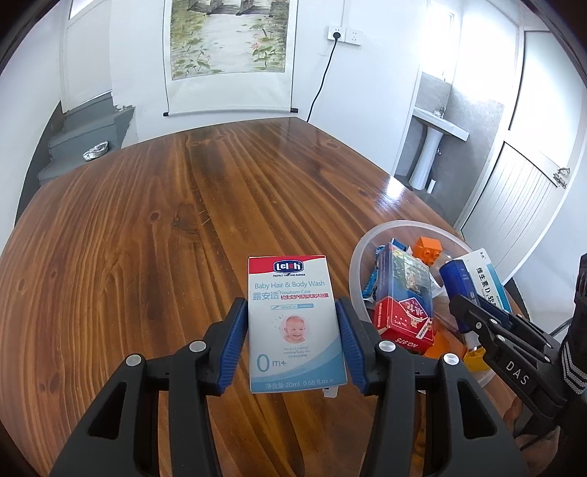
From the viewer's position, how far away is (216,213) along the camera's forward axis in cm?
30.3

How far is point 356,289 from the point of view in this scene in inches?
7.59

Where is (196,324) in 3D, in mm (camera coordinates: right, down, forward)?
(-88, 74, 191)

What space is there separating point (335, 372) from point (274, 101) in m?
1.21

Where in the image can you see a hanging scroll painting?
[228,37]

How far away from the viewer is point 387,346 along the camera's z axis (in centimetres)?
7.4

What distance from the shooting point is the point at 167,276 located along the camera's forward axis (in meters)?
0.22

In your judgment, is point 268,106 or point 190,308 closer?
point 190,308

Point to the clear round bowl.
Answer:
(358, 257)

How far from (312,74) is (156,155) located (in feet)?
2.86

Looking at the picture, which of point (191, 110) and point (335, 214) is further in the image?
point (191, 110)

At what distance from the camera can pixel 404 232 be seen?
265 mm

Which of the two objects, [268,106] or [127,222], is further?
[268,106]

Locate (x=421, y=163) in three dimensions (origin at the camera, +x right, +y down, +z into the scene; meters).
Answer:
(1.249, -0.786, 1.777)

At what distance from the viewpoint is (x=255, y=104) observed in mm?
1004

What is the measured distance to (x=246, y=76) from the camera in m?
0.89

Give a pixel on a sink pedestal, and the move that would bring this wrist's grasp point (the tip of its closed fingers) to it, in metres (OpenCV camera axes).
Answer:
[429, 147], offset (1.289, -0.942, 1.511)

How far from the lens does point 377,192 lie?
14.81 inches

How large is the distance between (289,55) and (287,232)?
1.04 metres

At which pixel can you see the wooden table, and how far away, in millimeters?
[165,228], 275 millimeters

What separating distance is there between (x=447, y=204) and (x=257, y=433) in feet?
7.15
